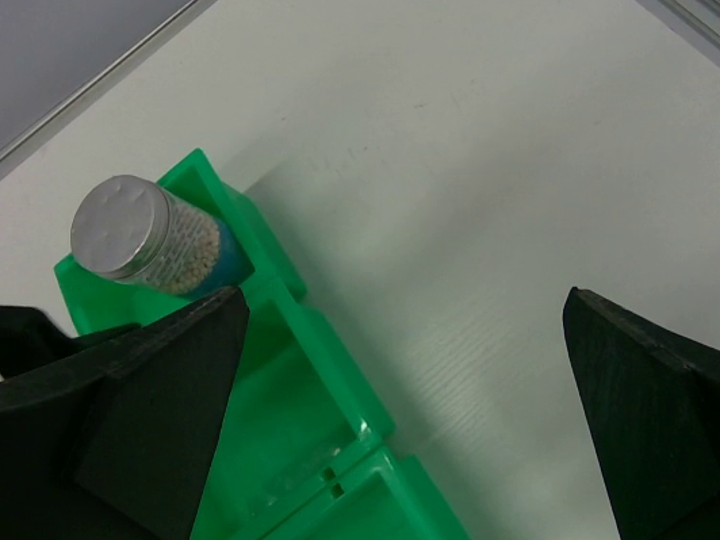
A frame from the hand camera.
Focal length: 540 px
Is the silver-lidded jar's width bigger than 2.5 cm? yes
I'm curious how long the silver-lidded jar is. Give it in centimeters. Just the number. 10.1
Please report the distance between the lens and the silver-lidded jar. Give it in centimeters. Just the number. 28.2
